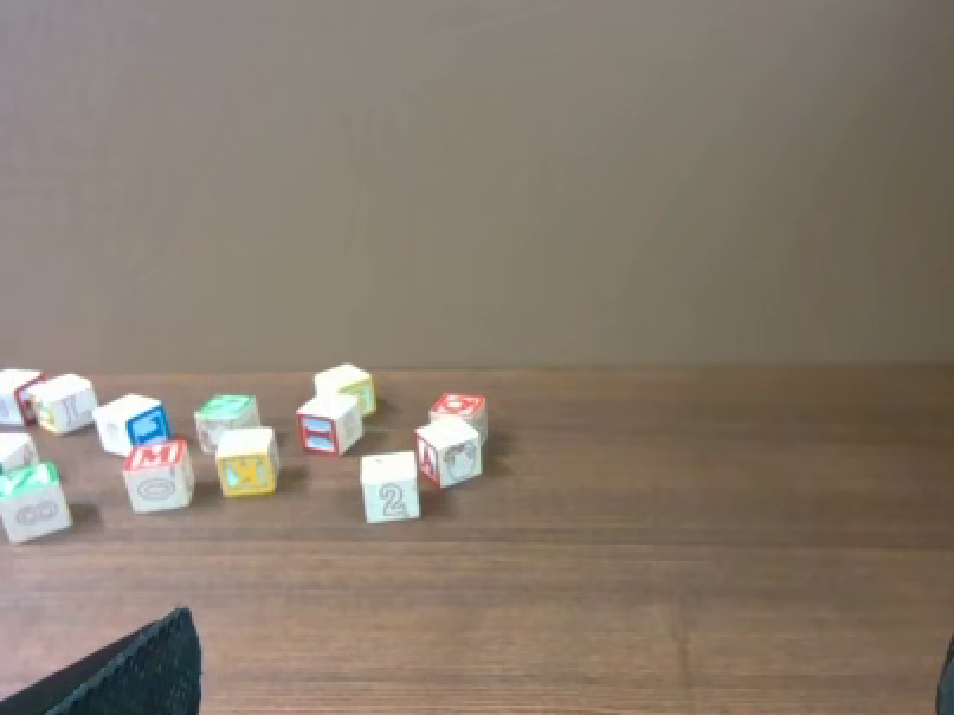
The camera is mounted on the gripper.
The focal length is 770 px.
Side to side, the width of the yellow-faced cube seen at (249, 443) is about 3.4 cm.
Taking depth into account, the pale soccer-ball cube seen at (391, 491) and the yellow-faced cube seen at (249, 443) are 10.1 cm apart.
